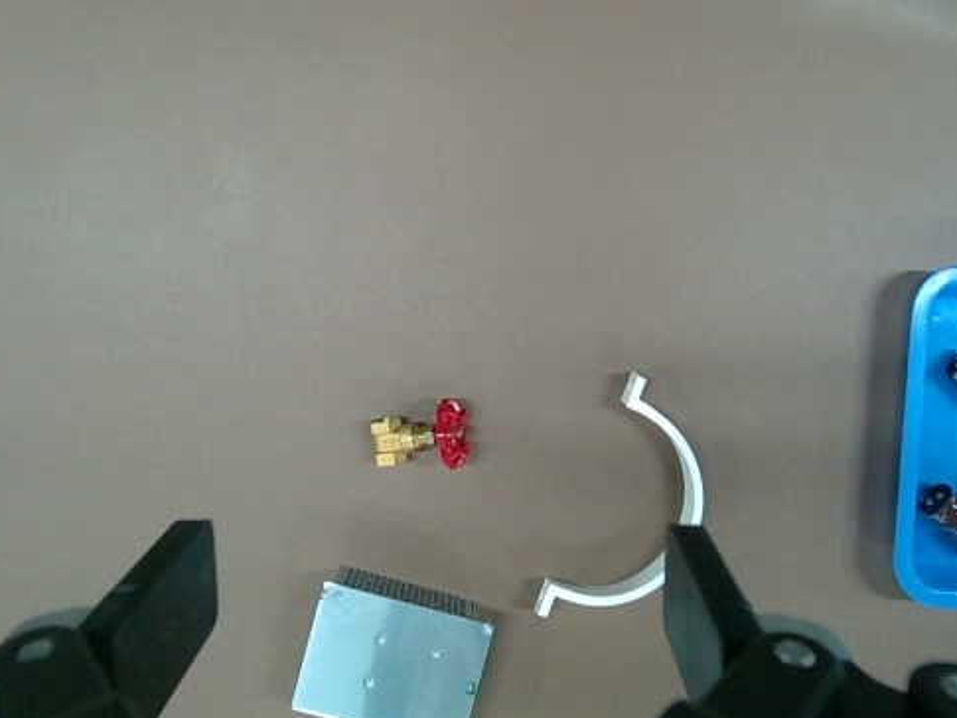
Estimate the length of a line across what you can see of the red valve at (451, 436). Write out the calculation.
Physical span ≈ 5.0 cm
Edge pixels: (448, 399), (455, 467)
Apparent span = sqrt((455 - 448)^2 + (467 - 399)^2) = 68 px
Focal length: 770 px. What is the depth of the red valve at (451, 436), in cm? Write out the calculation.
Distance = focal length * physical span / apparent span = 770 * 5.0 / 68 = 56.6 cm
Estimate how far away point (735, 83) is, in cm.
61.7
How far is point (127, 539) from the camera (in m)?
0.593
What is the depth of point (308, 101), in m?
0.606
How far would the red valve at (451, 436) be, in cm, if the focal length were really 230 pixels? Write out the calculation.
Distance = focal length * physical span / apparent span = 230 * 5.0 / 68 = 16.9 cm
